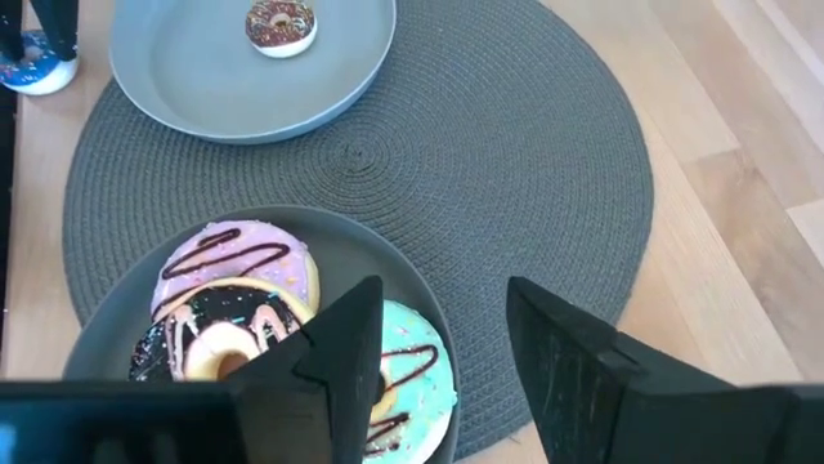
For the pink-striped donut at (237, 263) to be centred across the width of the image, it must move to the right.
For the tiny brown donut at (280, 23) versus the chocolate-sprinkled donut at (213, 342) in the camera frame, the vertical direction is up.
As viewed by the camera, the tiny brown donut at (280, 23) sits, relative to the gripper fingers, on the left.
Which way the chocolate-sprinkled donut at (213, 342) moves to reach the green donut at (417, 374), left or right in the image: right.
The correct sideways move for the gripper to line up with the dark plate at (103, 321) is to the left.
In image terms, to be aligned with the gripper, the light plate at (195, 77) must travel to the right.
